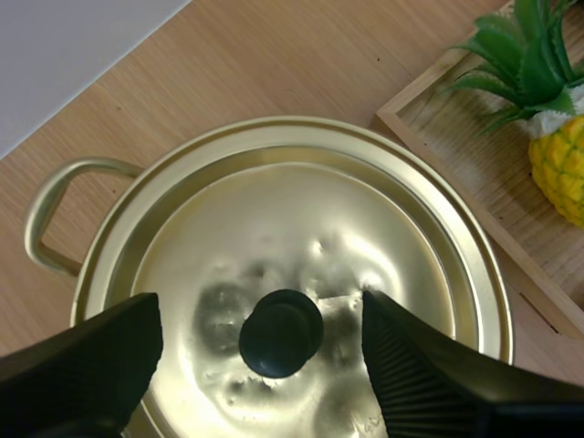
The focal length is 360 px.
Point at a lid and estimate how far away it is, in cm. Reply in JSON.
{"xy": [302, 219], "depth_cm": 14.7}
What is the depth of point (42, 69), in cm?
24.1
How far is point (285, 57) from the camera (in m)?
0.231
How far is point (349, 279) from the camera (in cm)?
14.0
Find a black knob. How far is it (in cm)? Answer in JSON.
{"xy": [279, 332], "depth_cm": 11.2}
